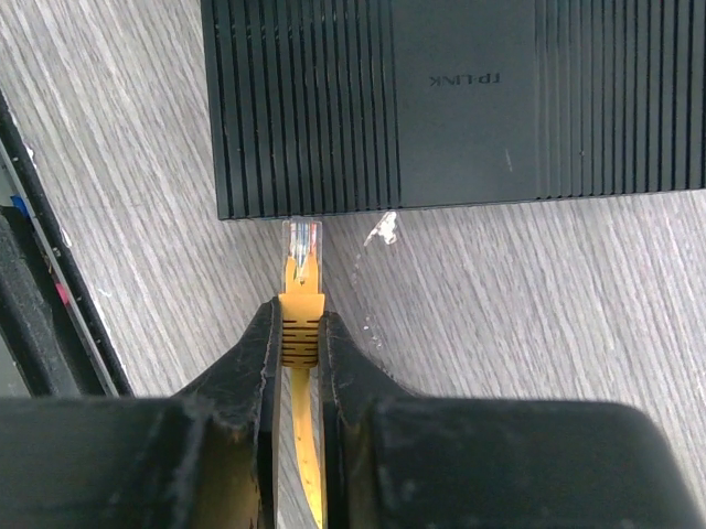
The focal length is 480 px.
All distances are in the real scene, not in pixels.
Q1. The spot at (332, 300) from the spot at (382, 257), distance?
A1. 22 mm.

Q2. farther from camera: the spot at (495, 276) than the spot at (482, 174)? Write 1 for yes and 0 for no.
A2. 1

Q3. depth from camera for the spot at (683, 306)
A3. 174 mm.

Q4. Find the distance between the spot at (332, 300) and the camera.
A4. 160 mm.

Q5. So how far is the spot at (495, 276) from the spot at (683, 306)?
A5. 68 mm.

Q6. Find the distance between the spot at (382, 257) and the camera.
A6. 160 mm.

